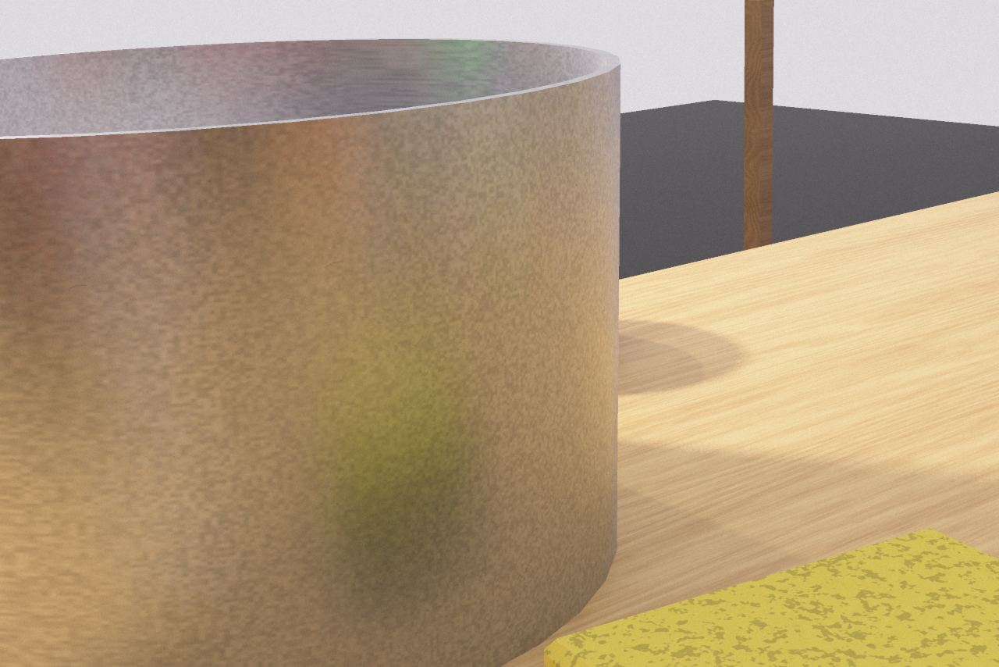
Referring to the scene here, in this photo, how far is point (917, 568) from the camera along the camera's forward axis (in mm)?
257

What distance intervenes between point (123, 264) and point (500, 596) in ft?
0.337

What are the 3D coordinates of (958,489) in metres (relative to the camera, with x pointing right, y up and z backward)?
(0.119, -0.040, -0.381)

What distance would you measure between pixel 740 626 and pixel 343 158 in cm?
10.3

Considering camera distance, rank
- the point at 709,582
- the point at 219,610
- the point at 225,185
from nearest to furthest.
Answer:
the point at 225,185 < the point at 219,610 < the point at 709,582

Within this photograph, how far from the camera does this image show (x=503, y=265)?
279 millimetres

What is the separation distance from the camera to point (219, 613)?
0.267 metres

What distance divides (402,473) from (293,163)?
6.2 cm

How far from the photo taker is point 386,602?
0.279 meters

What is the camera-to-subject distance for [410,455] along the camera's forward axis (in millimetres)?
273

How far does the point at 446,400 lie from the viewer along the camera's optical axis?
0.276 meters

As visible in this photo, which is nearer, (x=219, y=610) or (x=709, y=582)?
(x=219, y=610)

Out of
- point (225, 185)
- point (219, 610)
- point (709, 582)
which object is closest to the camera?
point (225, 185)

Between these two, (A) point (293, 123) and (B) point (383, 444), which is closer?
(A) point (293, 123)

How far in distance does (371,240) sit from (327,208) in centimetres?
1.0

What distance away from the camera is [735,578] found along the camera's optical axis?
0.336m

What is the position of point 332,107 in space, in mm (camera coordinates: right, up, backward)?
(-49, 66, -431)

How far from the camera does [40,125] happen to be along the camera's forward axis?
416mm

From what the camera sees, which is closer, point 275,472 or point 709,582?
point 275,472

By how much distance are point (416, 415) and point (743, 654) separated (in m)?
0.076

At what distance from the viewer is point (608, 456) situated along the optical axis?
13.06 inches

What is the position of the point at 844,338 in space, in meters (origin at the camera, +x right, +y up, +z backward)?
(0.121, -0.002, -0.519)

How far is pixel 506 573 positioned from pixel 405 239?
75mm
